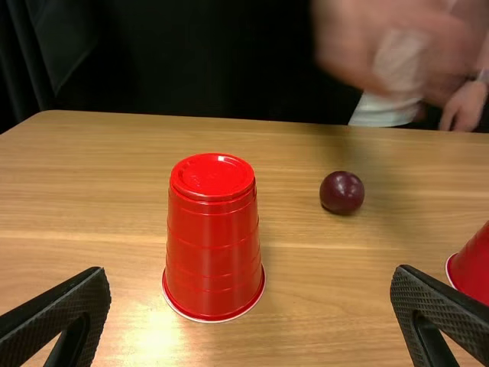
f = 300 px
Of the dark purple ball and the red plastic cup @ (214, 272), the red plastic cup is taller.
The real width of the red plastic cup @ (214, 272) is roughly 6.9 cm.
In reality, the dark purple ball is 5.2 cm wide.
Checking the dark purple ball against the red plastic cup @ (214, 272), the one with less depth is the red plastic cup.
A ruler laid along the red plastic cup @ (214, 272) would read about 13.6 cm.
